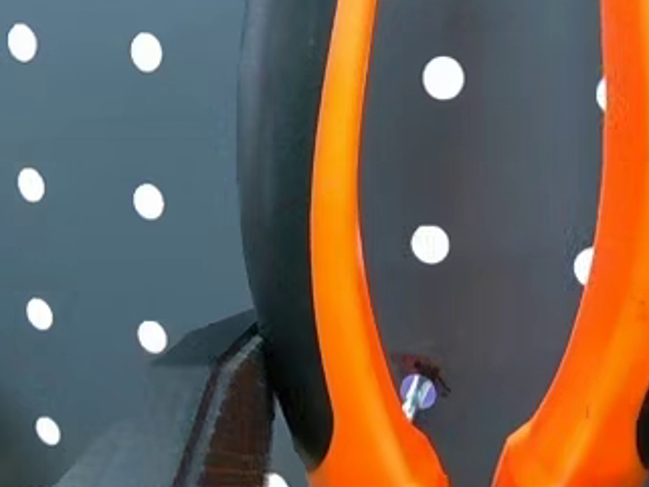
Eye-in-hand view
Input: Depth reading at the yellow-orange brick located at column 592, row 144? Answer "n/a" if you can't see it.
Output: n/a
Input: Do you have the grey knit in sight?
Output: no
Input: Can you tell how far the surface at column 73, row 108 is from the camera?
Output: 143 millimetres
